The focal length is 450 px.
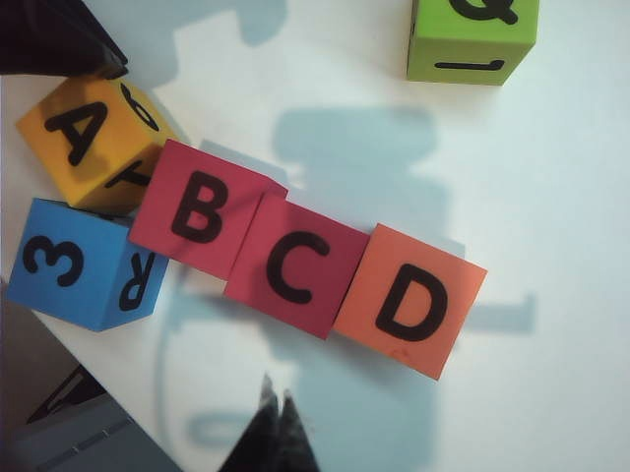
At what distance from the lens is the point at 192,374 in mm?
251

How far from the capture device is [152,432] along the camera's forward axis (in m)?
0.25

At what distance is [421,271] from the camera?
190 mm

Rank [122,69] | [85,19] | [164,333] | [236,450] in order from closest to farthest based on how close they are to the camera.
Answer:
[236,450], [85,19], [122,69], [164,333]

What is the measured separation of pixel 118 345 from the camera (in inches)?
10.09

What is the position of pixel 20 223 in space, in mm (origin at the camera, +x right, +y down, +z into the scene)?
(-177, -6, 264)

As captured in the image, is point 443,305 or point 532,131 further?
point 532,131

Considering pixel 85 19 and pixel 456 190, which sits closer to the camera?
pixel 85 19

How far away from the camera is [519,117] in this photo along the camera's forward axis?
0.23 metres

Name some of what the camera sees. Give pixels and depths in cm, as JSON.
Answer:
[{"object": "yellow-orange cube", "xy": [91, 142], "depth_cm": 20.6}]

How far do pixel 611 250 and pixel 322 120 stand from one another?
0.16 meters

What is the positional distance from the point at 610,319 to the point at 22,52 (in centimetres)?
28.9

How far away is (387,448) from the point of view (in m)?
0.24

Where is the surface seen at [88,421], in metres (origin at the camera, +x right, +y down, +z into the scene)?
(-0.309, 0.249, 0.598)

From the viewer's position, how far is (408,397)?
0.24m

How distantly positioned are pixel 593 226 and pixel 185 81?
0.23 metres

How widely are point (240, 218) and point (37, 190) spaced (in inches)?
5.77

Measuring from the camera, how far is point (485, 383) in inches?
9.20
